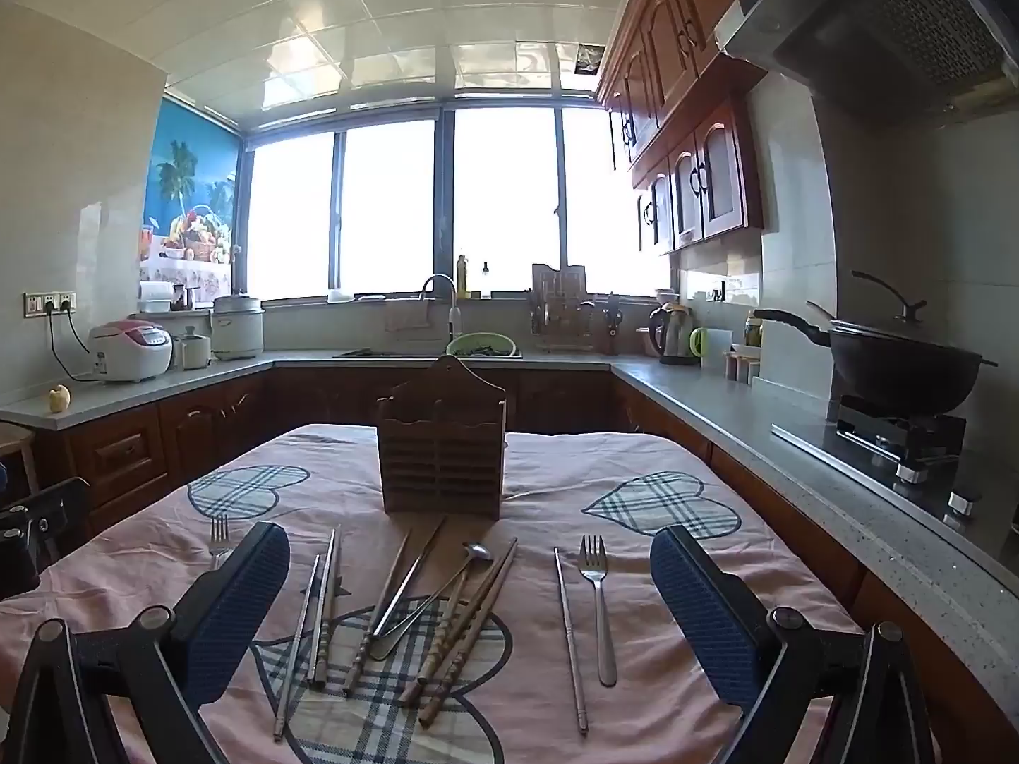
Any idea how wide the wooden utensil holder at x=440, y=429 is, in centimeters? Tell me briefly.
The width of the wooden utensil holder at x=440, y=429 is 14.8cm.
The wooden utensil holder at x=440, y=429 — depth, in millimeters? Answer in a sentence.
Relative to the camera, the wooden utensil holder at x=440, y=429 sits at a depth of 494mm.
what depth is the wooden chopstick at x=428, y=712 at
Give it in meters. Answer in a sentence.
The wooden chopstick at x=428, y=712 lies at roughly 0.221m from the camera.
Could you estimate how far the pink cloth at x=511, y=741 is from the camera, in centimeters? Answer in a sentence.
The pink cloth at x=511, y=741 appears at a camera distance of 19.9cm.
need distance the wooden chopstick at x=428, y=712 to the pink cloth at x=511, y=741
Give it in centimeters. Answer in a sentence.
The direct distance between the wooden chopstick at x=428, y=712 and the pink cloth at x=511, y=741 works out to 5.5cm.
